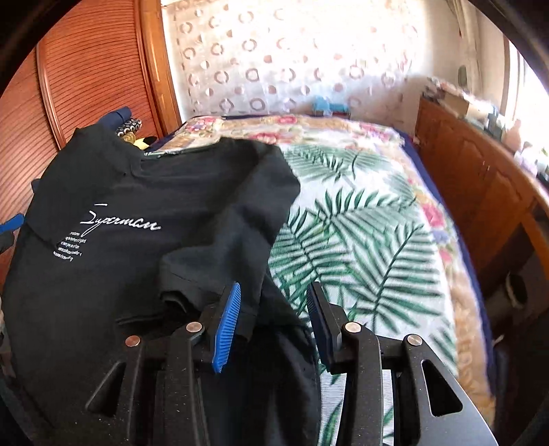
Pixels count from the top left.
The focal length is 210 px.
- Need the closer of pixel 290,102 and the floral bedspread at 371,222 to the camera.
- Of the floral bedspread at 371,222 and pixel 290,102, the one nearer the lens is the floral bedspread at 371,222.
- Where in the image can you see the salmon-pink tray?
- This photo doesn't show any salmon-pink tray.
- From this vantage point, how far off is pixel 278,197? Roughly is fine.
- The camera sees pixel 278,197 at a depth of 193 mm.
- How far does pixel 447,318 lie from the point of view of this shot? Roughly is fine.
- In this image, the depth of pixel 447,318 is roughly 105 mm.
